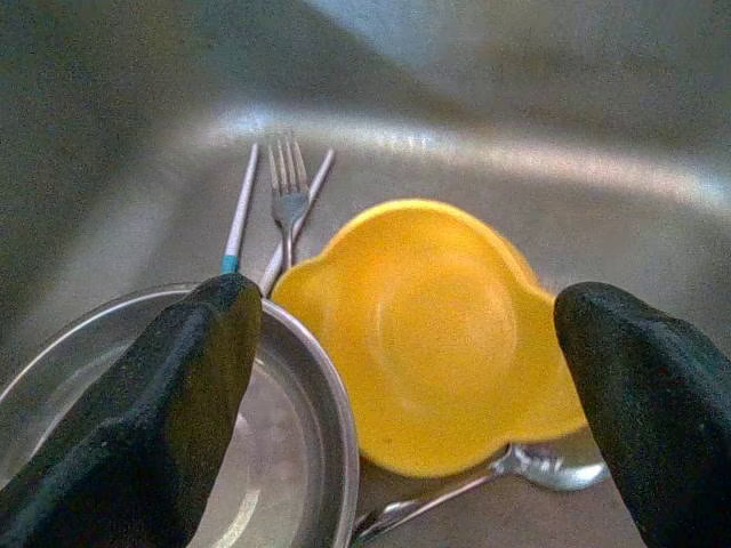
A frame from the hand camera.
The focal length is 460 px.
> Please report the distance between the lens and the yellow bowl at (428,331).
20.2 cm
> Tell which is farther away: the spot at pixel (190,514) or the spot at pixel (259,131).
the spot at pixel (259,131)
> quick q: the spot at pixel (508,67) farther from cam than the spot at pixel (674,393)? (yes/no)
yes
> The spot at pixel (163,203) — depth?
26.3 cm
